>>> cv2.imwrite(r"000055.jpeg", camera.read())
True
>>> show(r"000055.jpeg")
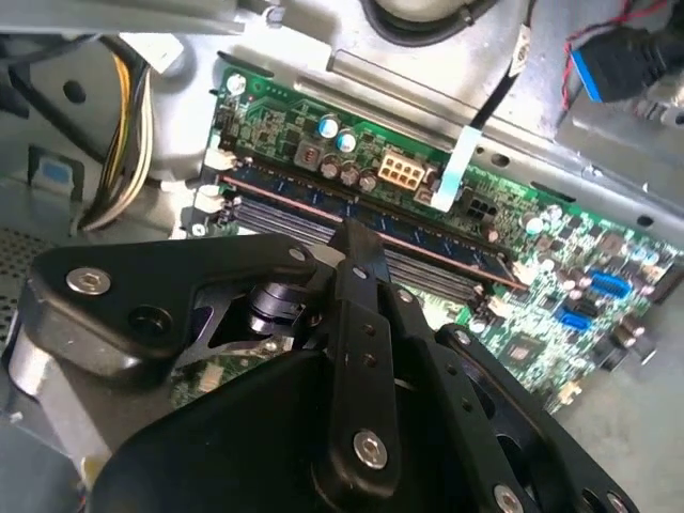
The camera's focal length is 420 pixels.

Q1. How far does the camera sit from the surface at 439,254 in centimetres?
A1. Approx. 17.9 cm.

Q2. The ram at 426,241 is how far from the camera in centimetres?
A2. Approx. 18.5 cm.

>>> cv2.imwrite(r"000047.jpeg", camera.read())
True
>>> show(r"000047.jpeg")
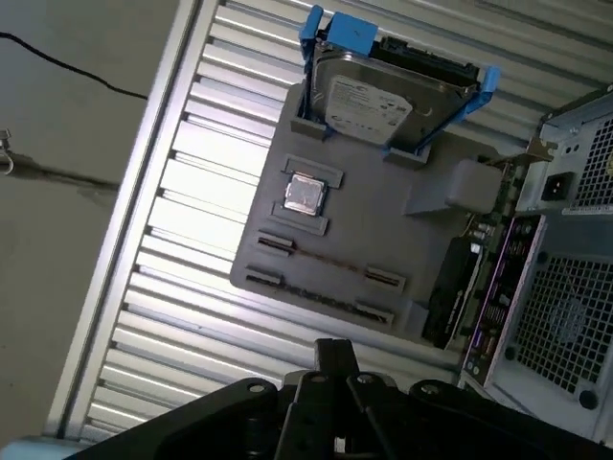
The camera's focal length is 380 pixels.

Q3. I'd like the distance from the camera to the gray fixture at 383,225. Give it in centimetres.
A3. Approx. 36.6 cm.

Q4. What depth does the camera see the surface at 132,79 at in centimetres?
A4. Approx. 115.5 cm.

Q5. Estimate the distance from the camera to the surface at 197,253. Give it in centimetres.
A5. Approx. 37.3 cm.

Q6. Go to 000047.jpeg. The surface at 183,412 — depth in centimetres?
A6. Approx. 9.1 cm.

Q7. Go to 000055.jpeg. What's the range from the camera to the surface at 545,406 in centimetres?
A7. Approx. 26.3 cm.

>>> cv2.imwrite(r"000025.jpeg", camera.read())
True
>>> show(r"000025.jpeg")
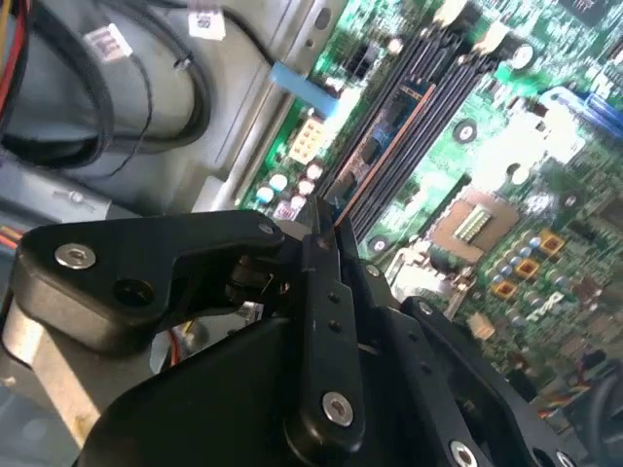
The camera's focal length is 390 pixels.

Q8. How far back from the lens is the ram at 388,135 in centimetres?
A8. Approx. 18.3 cm.

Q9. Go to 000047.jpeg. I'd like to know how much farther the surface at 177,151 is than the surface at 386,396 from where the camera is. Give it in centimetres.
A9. Approx. 27.5 cm.

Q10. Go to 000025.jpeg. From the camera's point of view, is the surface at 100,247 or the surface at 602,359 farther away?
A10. The surface at 602,359.

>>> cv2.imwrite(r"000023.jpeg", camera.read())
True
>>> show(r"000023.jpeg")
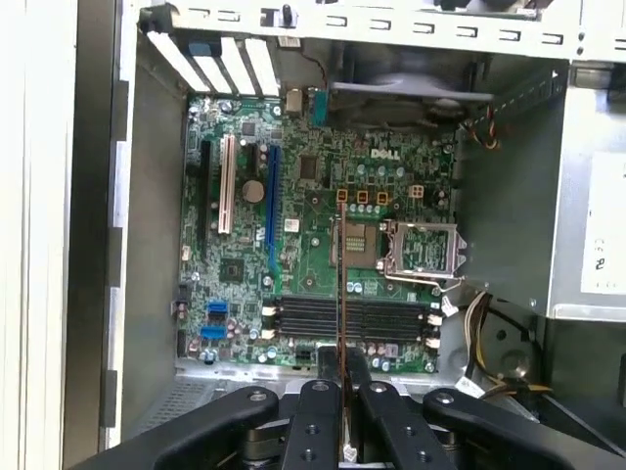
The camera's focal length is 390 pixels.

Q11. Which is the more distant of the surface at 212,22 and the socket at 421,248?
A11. The socket at 421,248.

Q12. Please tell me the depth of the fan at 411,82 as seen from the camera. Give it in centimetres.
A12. Approx. 21.1 cm.

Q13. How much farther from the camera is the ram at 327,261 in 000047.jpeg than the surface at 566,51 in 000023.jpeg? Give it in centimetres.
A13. 17.1 cm.

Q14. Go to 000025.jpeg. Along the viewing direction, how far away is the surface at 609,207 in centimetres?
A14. Approx. 20.9 cm.

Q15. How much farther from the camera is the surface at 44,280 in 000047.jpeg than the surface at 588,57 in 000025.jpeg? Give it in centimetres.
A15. 98.5 cm.

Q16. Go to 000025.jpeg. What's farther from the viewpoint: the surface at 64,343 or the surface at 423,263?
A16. The surface at 423,263.

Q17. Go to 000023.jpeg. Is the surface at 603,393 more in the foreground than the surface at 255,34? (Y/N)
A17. N.

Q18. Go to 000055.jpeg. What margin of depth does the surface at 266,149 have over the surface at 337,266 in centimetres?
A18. Approx. 6.8 cm.

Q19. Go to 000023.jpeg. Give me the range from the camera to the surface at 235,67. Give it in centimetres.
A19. Approx. 28.1 cm.

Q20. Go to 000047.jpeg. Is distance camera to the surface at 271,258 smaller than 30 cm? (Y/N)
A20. N.

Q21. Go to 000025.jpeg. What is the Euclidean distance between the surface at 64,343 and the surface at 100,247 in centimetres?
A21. Approx. 1.8 cm.

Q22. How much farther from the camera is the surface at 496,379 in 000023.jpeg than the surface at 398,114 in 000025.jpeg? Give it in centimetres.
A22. 16.7 cm.

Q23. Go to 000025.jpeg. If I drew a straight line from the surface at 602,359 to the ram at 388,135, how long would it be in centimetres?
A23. Approx. 20.0 cm.

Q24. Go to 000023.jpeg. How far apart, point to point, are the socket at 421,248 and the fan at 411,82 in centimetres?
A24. Approx. 18.1 cm.

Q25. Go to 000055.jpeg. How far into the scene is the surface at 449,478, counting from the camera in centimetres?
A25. Approx. 6.8 cm.

